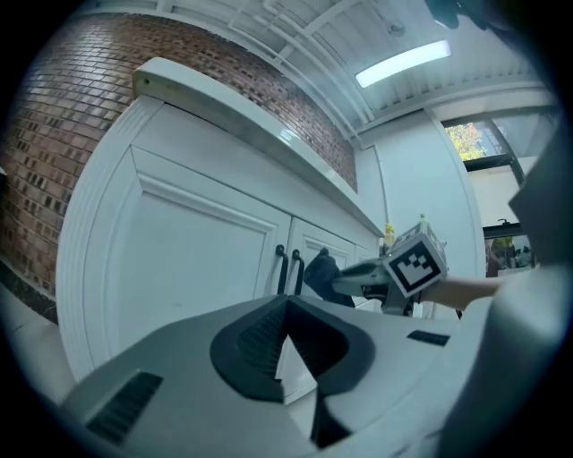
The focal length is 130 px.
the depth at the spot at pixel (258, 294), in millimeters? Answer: Depth: 217 mm.
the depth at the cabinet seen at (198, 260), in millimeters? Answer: Depth: 163 mm.
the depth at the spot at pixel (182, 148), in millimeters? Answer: Depth: 151 mm.
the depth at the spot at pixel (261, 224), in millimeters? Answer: Depth: 232 mm.
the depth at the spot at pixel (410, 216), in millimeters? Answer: Depth: 1161 mm.
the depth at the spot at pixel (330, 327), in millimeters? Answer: Depth: 61 mm.
